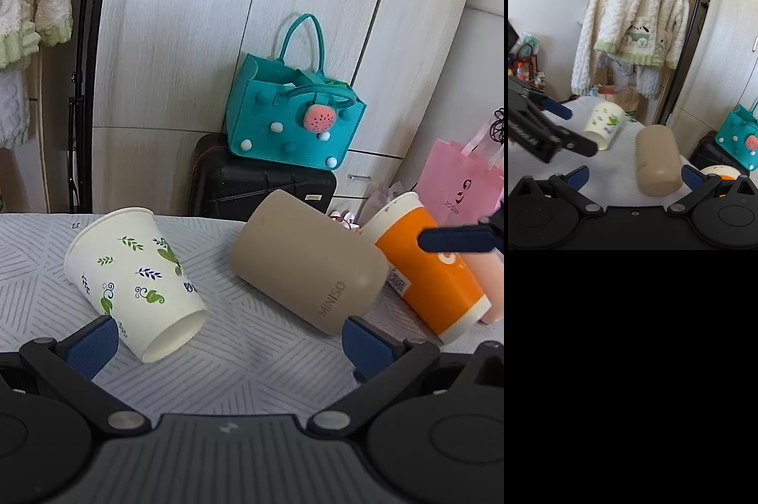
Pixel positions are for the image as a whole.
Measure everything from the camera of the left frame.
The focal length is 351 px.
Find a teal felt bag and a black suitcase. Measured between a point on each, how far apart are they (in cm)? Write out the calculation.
Teal felt bag: pixel (293, 121), depth ≈ 72.7 cm
Black suitcase: pixel (260, 182), depth ≈ 79.4 cm
Difference across the image ≈ 14.5 cm
Depth difference = 79.4 − 72.7 = 6.7 cm
Total distance = √(difference across the image² + depth difference²) = √(14.5² + 6.7²) = 16.0 cm
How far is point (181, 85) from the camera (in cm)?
80.6
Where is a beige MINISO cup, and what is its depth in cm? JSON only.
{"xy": [309, 262], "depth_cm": 22.8}
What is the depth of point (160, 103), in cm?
82.6
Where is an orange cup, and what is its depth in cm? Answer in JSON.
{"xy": [430, 266], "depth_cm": 26.7}
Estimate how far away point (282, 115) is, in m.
0.714
